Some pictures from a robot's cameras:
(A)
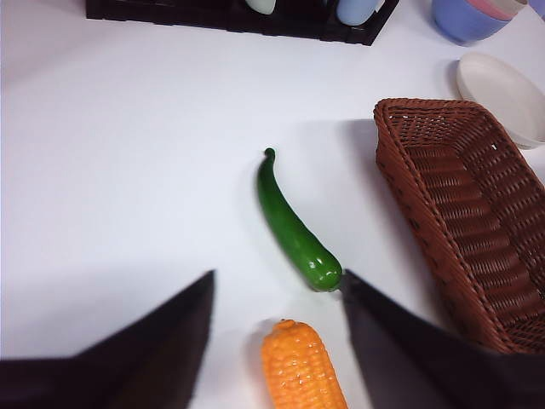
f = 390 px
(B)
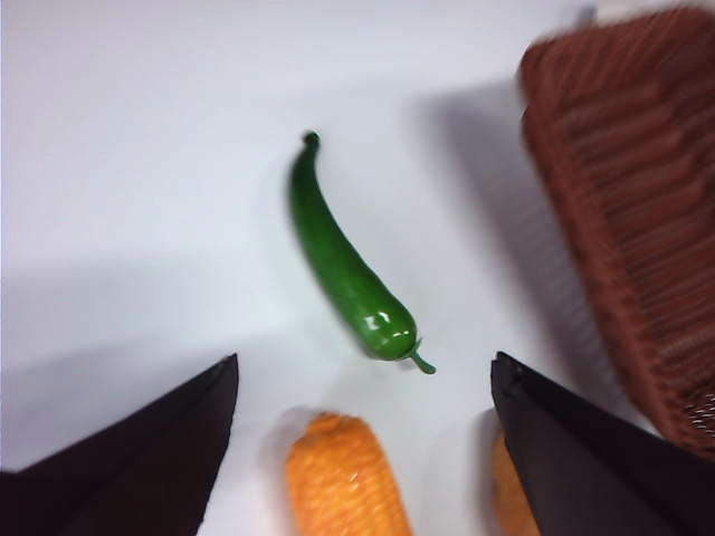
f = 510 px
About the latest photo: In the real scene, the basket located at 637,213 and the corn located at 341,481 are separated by 290mm, point to point.
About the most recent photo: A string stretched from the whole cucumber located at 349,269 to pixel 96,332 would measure 134mm.
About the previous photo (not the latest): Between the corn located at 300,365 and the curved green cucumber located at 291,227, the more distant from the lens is the curved green cucumber.
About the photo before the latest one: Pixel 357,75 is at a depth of 561mm.
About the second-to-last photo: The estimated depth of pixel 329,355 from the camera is 328mm.
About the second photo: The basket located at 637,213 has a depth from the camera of 371mm.
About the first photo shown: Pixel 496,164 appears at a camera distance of 447mm.
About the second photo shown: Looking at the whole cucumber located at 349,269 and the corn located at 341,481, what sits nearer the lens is the corn.
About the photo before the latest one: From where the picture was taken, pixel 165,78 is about 429mm away.
